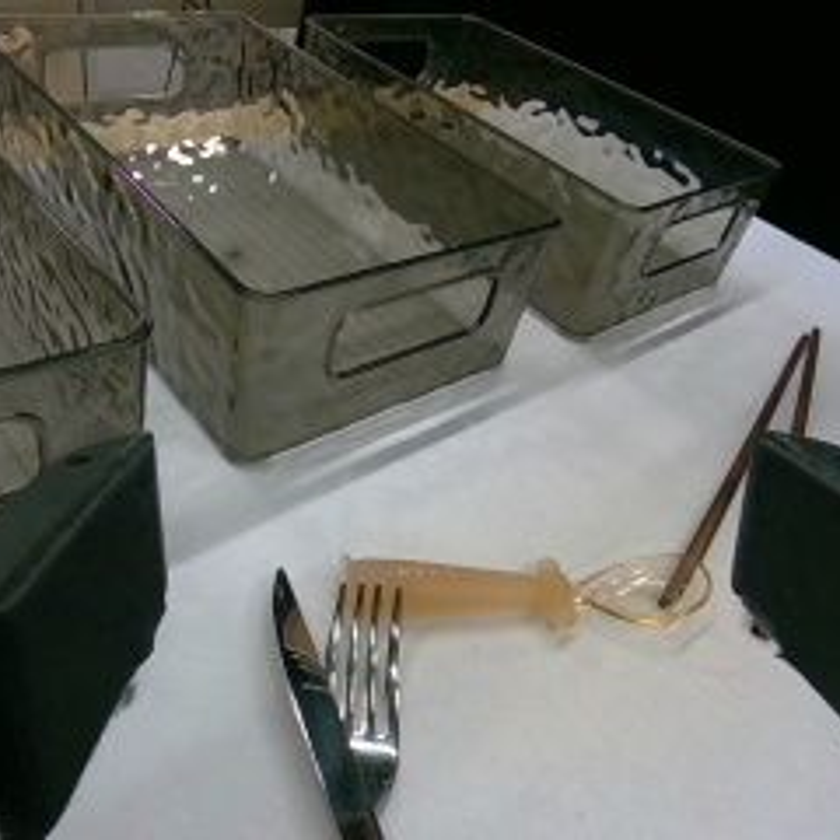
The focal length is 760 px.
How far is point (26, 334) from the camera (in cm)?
30.5
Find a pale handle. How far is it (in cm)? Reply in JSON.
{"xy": [446, 589], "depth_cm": 25.5}
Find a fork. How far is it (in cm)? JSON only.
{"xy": [362, 652], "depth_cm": 23.4}
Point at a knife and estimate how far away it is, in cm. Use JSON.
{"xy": [351, 810], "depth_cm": 19.2}
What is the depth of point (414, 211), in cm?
38.2
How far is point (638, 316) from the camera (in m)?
0.423
